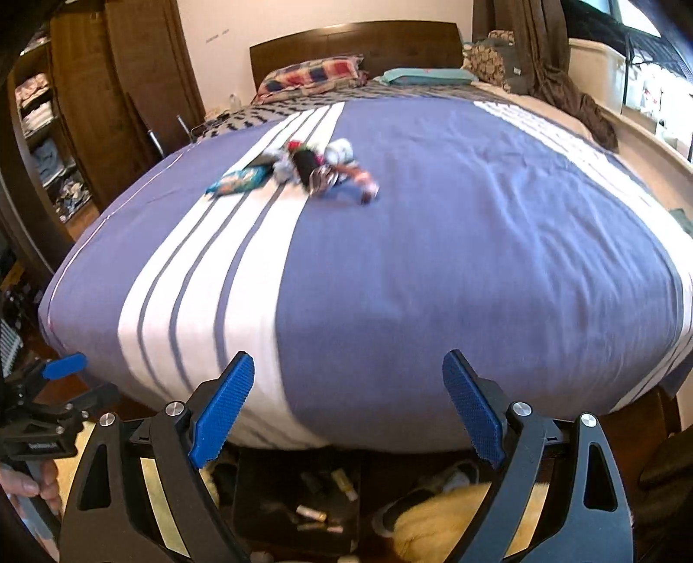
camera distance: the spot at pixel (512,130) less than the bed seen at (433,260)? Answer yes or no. No.
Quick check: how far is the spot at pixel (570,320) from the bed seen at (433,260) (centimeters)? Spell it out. Twelve centimetres.
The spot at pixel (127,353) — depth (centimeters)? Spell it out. Twenty-one centimetres.
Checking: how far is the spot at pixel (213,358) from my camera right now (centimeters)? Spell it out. Eighteen centimetres.
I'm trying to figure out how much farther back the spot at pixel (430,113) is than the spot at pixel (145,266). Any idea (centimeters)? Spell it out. Twenty-eight centimetres.
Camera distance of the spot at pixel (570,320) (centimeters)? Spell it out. Fourteen centimetres.
